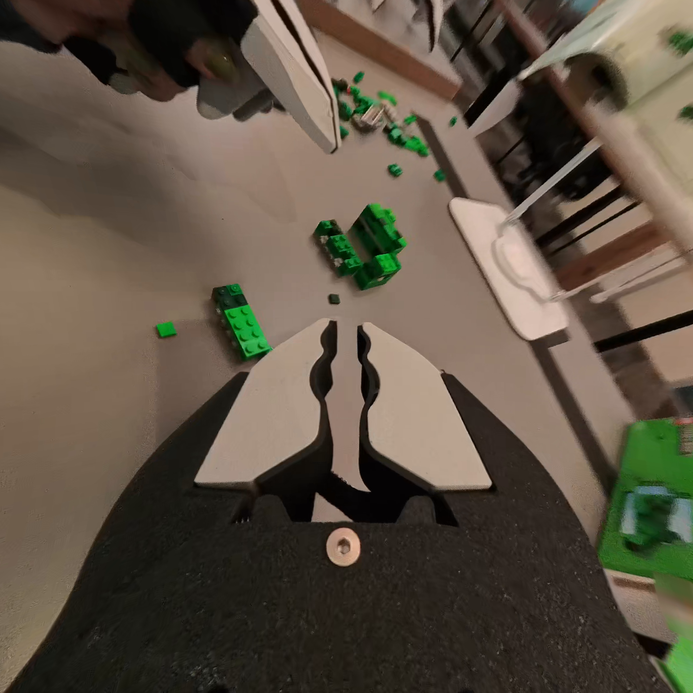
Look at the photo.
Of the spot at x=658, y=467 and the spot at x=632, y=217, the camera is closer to the spot at x=658, y=467.
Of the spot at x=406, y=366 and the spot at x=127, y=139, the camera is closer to the spot at x=406, y=366.
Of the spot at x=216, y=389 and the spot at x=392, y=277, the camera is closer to the spot at x=216, y=389.
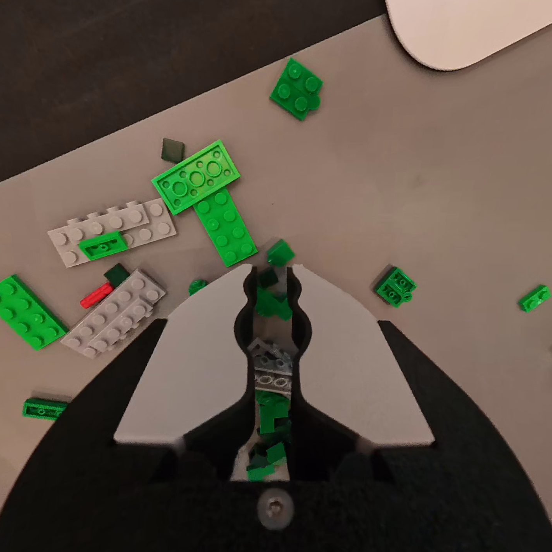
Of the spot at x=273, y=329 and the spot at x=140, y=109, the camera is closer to the spot at x=140, y=109.
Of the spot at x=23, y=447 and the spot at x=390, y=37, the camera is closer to the spot at x=390, y=37.
